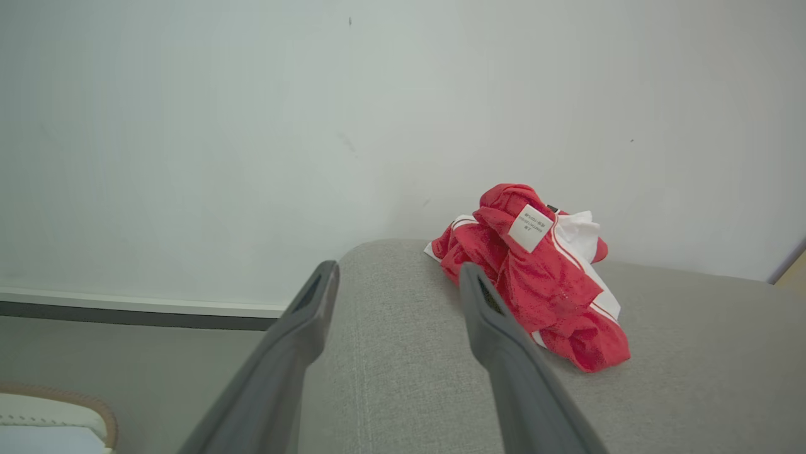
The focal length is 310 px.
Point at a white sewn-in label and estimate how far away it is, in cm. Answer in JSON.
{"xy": [531, 228], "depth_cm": 24.7}
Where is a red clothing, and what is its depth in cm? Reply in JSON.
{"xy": [541, 296], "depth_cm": 24.5}
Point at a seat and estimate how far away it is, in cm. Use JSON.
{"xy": [409, 378], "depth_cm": 25.2}
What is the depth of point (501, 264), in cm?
29.2
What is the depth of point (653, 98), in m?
0.549
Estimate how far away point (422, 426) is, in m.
0.219
